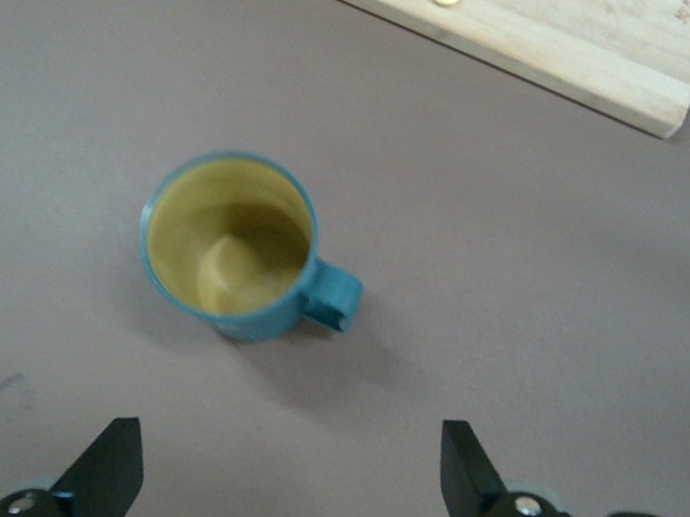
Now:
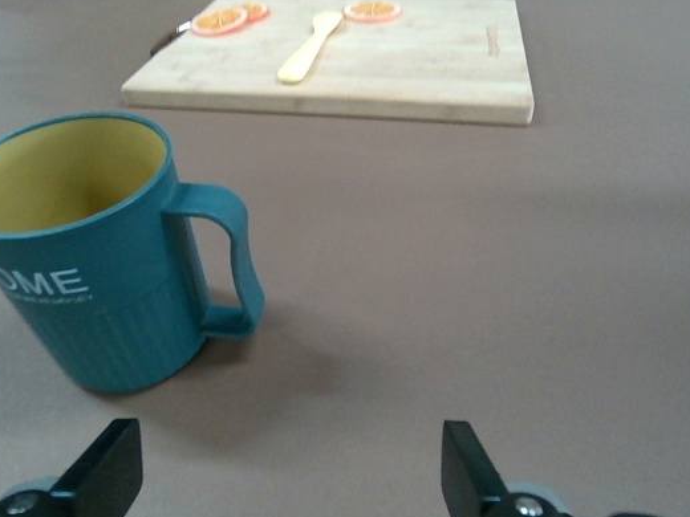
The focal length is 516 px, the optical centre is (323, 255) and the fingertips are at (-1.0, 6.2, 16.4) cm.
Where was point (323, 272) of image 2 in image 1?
[410, 269]
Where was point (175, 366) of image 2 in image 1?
[280, 334]
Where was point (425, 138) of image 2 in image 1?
[554, 123]
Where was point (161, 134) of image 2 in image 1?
[301, 192]
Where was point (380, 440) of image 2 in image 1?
[409, 432]
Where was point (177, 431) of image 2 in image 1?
[274, 382]
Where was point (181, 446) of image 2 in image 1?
[276, 394]
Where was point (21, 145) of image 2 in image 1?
[191, 179]
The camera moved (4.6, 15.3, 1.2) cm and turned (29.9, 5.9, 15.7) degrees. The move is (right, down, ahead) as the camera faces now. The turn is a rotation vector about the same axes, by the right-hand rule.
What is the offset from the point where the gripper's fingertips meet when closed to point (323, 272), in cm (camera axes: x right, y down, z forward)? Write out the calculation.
Same point in image 1: (410, 269)
Lens distortion: small
Without the rotation = (410, 269) rotated by (-29.9, -5.9, -15.7) degrees = (406, 542)
Parallax in y = 542 − 272 = 270 px
Pixels from centre = 542 − 255 = 287 px
Depth = (focal length × move down − pixels from centre × move ahead) ÷ parallax = (516 × 15.3 − 287 × 1.2) ÷ 270 = (7894.8 − 344.4) ÷ 270 = 7550.4 ÷ 270 = 28.0 cm
Right of the camera = (x − centre x) × depth ÷ focal length = (323 − 323) × 28.0 ÷ 516 = 0.0 cm
Down from the camera = (y − centre y) × depth ÷ focal length = (272 − 255) × 28.0 ÷ 516 = 0.9 cm
From the fingertips = (right, down, depth) − fingertips = (0.0, 0.9, 28.0) − (-1.0, 6.2, 16.4) = (1.0, -5.3, 11.6) cm
Between the fingers? no
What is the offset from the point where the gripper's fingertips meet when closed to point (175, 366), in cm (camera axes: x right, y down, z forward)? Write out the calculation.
Same point in image 1: (280, 334)
Lens distortion: small
Without the rotation = (280, 334) rotated by (-29.9, -5.9, -15.7) degrees = (280, 688)
Parallax in y = 688 − 366 = 322 px
Pixels from centre = 688 − 255 = 433 px
Depth = (focal length × move down − pixels from centre × move ahead) ÷ parallax = (516 × 15.3 − 433 × 1.2) ÷ 322 = (7894.8 − 519.6) ÷ 322 = 7375.2 ÷ 322 = 22.9 cm
Right of the camera = (x − centre x) × depth ÷ focal length = (175 − 323) × 22.9 ÷ 516 = -6.6 cm
Down from the camera = (y − centre y) × depth ÷ focal length = (366 − 255) × 22.9 ÷ 516 = 4.9 cm
From the fingertips = (right, down, depth) − fingertips = (-6.6, 4.9, 22.9) − (-1.0, 6.2, 16.4) = (-5.6, -1.3, 6.5) cm
Between the fingers? no
